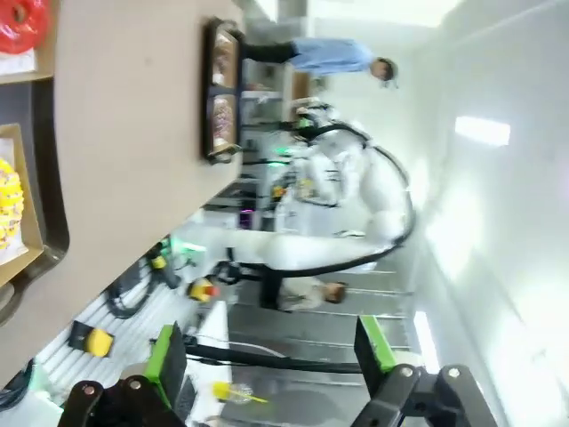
Roughly how far is the spot at column 285, row 226 from the spot at column 447, row 13 in the actual scene?
Approx. 3.8 metres

In this image, is the spot at column 285, row 226 over 2 metres away from the camera? (yes/no)
Yes

The spot at column 447, row 13 and the spot at column 515, row 259: which is further from the camera?
The spot at column 447, row 13

How far is the spot at column 409, row 41 from me, looking through this camera?
Approx. 3.8 metres

What's the distance to the spot at column 108, row 291 from the camera position?
Approx. 0.7 metres

Which of the two, the spot at column 432, row 405 or the spot at column 294, row 321, is further from the camera?
The spot at column 294, row 321

Could you tell me how far apart the spot at column 409, row 41 and the spot at column 294, row 321 really are?
Approx. 4.3 metres

